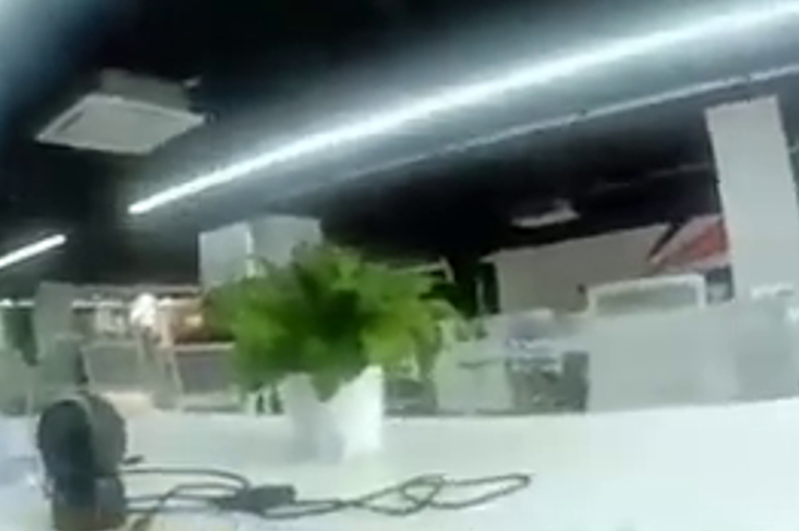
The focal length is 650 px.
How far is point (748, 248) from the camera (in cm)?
415.8
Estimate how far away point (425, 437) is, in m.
1.042
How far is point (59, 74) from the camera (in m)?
3.538
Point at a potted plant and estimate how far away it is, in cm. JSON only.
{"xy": [324, 321], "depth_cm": 89.0}
